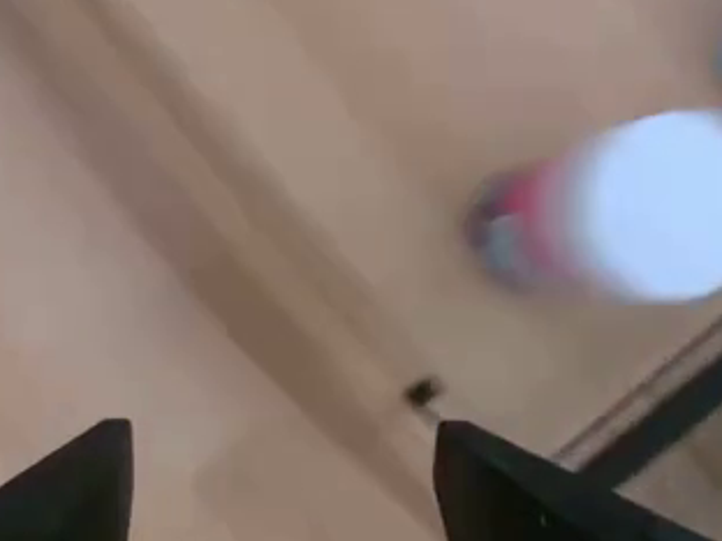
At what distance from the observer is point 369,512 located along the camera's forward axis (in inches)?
14.95

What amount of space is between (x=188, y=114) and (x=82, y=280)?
0.098 meters

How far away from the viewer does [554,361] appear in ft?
0.791

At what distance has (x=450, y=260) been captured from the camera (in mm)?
235

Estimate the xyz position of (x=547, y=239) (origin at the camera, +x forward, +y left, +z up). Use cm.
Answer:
(17.9, -4.0, 0.7)

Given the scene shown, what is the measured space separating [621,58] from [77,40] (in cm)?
24.8

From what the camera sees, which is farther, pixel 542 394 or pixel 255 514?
pixel 255 514

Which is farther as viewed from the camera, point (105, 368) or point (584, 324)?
point (105, 368)

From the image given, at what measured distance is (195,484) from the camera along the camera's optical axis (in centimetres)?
36.4

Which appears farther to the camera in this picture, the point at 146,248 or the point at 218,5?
the point at 146,248

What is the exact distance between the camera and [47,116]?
35.4 centimetres

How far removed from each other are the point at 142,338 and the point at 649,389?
0.741 ft

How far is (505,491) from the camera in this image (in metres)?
0.088

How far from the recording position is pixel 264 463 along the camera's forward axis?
0.371m

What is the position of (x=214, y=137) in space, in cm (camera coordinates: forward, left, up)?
(36.8, 7.4, 6.6)

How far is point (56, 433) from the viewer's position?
1.157ft

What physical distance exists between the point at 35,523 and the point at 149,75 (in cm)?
32.9
